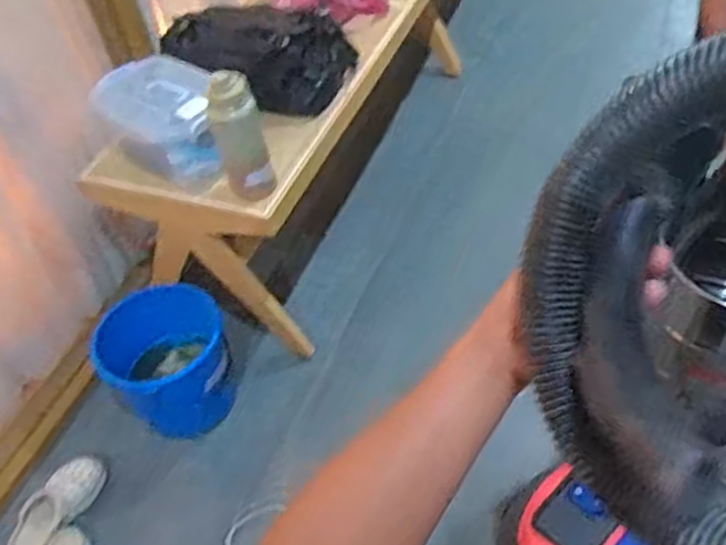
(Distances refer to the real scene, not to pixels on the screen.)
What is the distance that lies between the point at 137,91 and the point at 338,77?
1.435 ft

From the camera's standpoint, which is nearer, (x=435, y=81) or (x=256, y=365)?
(x=256, y=365)

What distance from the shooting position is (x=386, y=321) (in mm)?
1809

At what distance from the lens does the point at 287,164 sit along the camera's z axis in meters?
1.544

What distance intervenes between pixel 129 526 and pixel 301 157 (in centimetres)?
84.1

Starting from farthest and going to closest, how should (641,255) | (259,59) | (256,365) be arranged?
(256,365)
(259,59)
(641,255)

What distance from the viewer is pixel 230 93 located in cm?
133.0

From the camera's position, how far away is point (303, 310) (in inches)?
71.93

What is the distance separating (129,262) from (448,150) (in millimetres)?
966

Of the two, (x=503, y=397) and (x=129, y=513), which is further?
(x=129, y=513)

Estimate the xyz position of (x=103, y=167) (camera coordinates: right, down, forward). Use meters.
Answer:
(-0.532, -0.217, 1.596)

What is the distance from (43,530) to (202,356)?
0.459m

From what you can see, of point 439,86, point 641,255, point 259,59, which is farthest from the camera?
point 439,86

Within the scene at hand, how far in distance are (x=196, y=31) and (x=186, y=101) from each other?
0.320 metres

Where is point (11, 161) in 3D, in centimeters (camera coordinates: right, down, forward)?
(-73.9, -23.3, 165.9)

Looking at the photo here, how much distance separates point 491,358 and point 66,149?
1.533 m

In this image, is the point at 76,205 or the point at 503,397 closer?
the point at 503,397

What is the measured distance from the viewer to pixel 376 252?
1.934 m

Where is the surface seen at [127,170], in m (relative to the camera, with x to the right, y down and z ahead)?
(-0.489, -0.213, 1.612)

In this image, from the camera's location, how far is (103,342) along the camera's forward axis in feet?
5.359

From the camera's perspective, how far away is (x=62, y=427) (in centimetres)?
171.1

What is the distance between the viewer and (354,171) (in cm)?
218.2

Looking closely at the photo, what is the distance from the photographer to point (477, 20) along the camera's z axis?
2.660 meters
